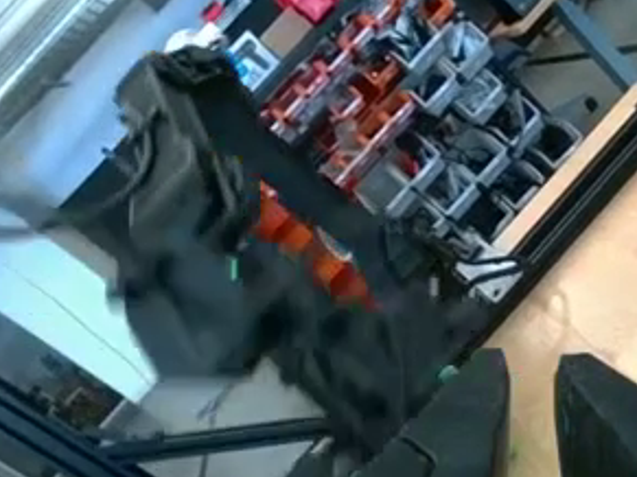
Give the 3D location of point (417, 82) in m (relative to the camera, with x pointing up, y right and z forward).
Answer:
(0.515, 0.330, 2.323)

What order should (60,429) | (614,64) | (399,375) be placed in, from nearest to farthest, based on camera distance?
1. (399,375)
2. (60,429)
3. (614,64)

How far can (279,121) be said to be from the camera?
2.39 metres

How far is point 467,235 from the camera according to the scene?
7.789 feet

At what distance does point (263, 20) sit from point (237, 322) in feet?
6.79

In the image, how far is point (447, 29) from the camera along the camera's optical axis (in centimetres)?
228.8

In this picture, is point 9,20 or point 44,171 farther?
point 44,171

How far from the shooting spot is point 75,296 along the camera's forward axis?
4946 mm

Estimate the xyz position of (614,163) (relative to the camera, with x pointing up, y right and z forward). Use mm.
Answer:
(86, 333, 757)

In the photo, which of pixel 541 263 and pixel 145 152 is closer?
pixel 145 152

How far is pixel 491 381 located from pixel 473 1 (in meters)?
2.40

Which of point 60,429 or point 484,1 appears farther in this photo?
point 484,1

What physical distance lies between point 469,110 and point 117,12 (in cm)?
306.8

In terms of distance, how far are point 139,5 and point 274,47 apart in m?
2.70

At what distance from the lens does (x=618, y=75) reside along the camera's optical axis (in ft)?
8.40

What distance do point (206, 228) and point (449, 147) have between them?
2038mm

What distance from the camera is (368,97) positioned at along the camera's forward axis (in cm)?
238.9

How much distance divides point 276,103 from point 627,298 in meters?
1.91

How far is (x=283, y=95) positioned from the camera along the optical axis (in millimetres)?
2383

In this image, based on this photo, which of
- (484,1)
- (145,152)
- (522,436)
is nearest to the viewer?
(145,152)

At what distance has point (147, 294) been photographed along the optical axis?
1.247 ft

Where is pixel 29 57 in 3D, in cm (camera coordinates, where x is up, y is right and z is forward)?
(105.4, -164.6, 455.9)

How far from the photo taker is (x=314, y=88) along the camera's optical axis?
2349 mm
